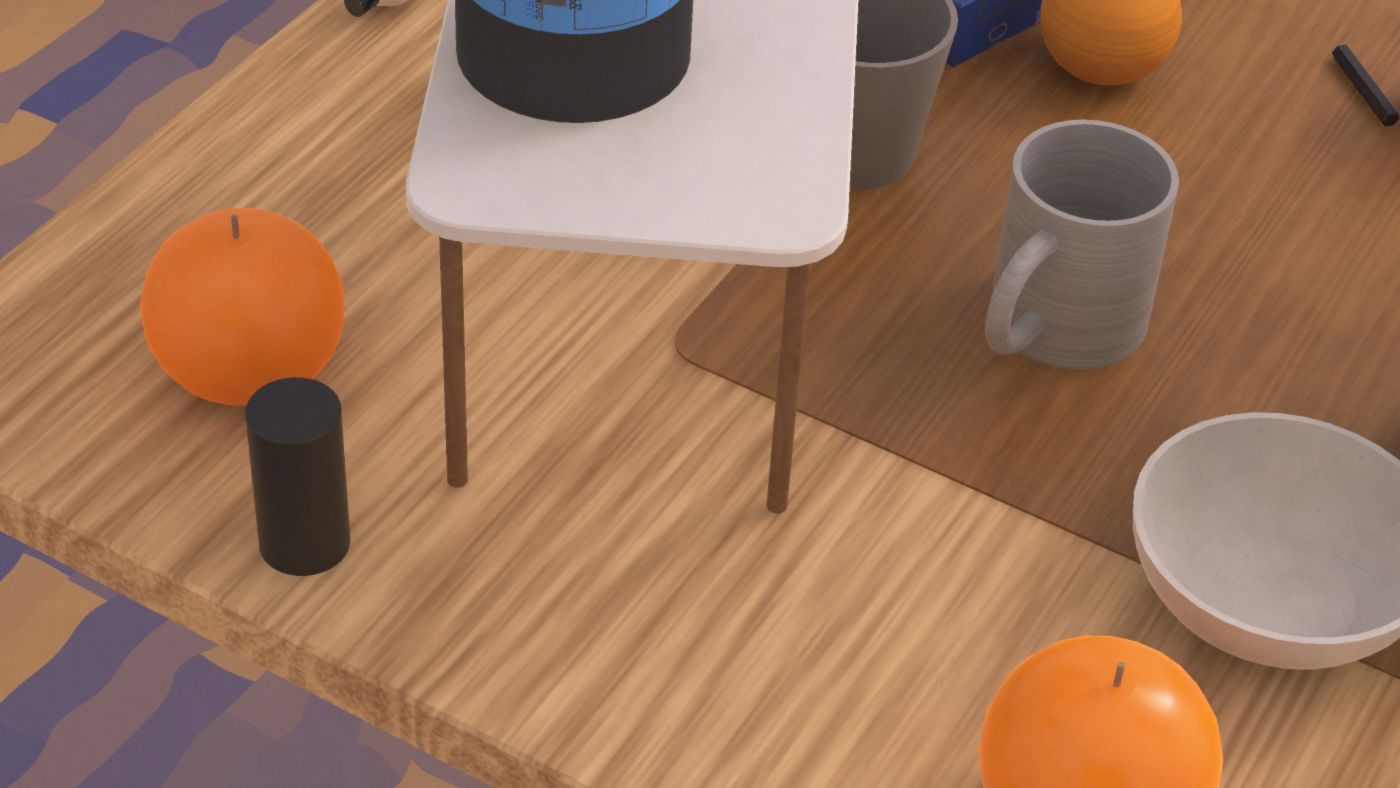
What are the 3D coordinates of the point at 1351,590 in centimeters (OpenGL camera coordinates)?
(24.9, -7.5, -102.4)

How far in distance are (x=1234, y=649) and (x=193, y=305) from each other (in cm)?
41.2

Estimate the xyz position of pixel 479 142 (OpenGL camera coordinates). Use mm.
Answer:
(-79, 90, -964)

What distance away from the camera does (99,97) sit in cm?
251.1

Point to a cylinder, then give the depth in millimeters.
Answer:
(298, 475), 975 millimeters

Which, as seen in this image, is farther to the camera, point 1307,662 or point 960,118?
point 960,118

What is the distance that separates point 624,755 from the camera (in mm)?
959

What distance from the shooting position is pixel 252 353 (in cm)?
103.2

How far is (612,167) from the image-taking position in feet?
3.141

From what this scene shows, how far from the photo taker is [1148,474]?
1.010m

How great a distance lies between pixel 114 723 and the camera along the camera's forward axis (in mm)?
1984

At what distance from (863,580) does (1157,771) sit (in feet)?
0.577

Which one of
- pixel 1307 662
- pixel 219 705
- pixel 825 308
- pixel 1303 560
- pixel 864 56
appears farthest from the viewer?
pixel 219 705

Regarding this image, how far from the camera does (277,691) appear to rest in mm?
2012

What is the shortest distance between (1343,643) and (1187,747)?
0.098 m

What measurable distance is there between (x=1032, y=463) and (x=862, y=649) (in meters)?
0.122

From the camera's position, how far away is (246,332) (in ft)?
3.372

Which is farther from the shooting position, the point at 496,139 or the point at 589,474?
the point at 589,474

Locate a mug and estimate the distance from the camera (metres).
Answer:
[1077,263], 1.072 metres
